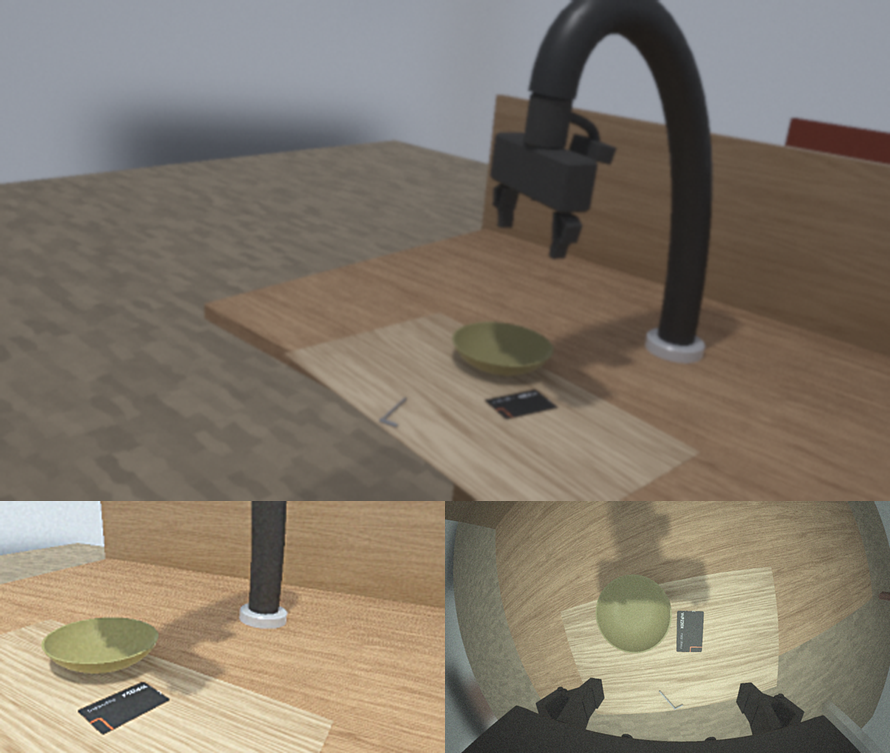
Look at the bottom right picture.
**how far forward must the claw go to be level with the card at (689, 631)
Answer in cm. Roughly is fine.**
22

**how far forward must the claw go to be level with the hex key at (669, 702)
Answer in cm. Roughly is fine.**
22

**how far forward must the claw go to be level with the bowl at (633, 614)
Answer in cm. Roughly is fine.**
22

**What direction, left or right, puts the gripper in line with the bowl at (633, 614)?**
left

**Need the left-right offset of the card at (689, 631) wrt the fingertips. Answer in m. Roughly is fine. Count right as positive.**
+0.04

